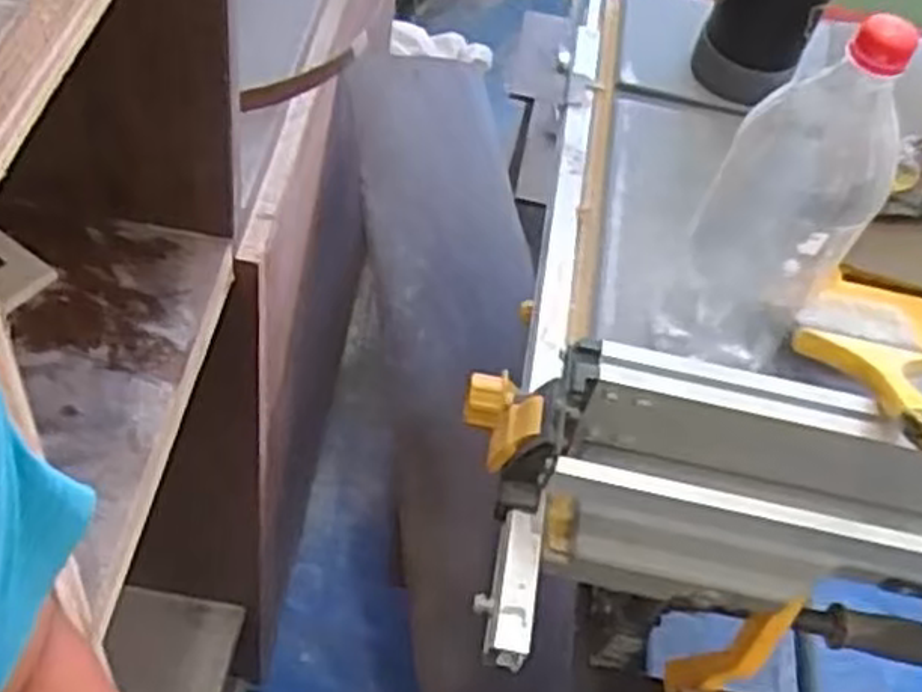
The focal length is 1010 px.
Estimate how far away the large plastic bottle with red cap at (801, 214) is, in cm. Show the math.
Endpoints: (891, 14), (715, 363)
Actual size: about 25.0 cm
Size in the image = sqrt((891 - 715)^2 + (363 - 14)^2) = 391 px
Depth = focal length * actual size / size in the image = 1010 * 25.0 / 391 = 64.6 cm
